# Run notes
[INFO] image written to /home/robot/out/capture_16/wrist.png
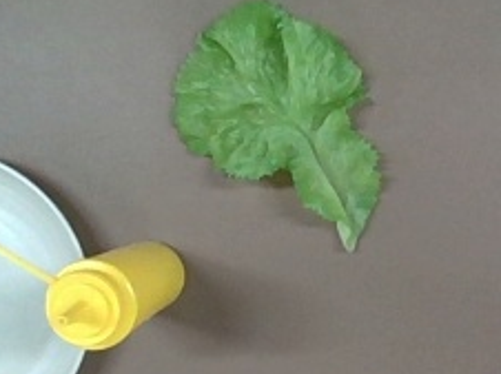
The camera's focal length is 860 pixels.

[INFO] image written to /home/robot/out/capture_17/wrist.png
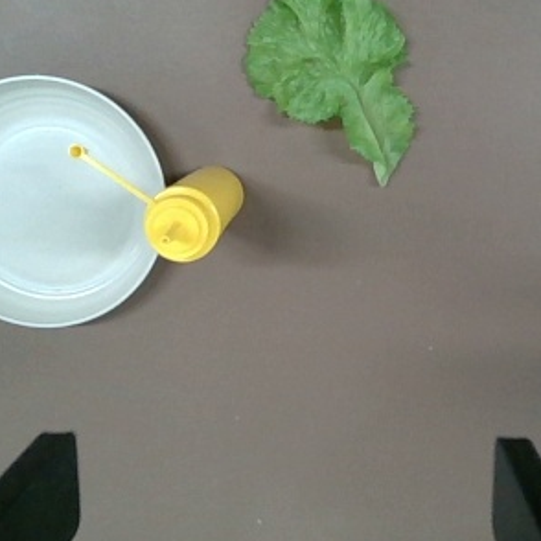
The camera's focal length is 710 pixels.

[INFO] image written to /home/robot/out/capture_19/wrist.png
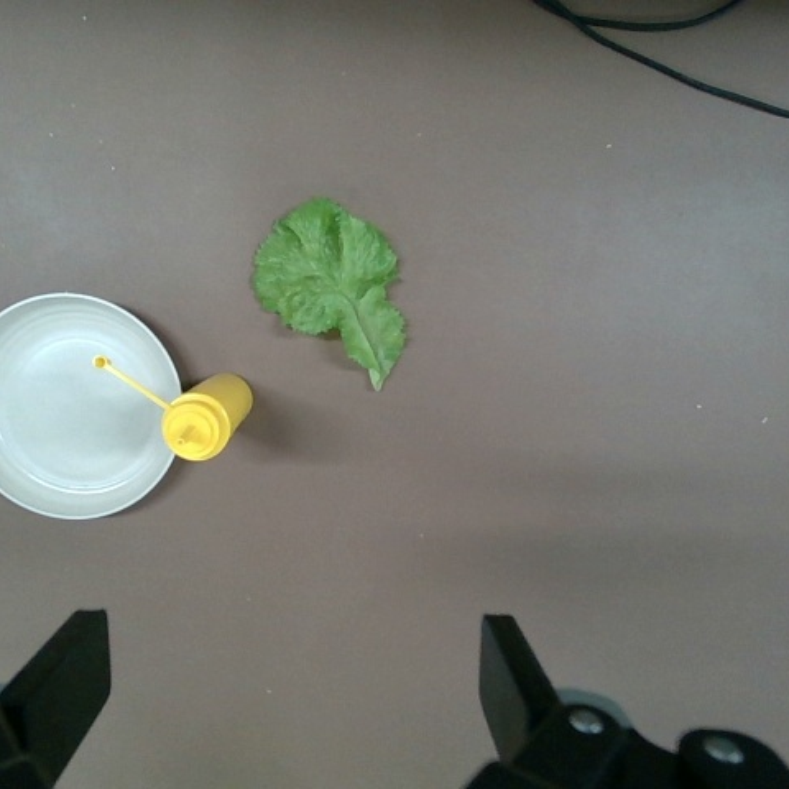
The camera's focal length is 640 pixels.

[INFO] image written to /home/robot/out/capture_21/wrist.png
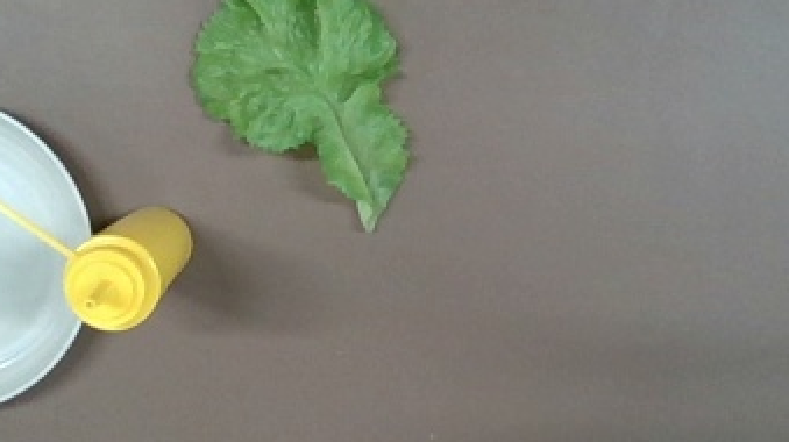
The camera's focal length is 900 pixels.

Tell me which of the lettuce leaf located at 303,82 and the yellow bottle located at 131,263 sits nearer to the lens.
yellow bottle

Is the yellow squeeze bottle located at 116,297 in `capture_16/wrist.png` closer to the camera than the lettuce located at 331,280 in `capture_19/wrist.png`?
yep

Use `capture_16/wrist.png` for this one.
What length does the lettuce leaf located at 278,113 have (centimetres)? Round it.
15

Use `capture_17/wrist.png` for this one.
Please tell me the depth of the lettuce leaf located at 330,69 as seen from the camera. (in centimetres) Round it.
55

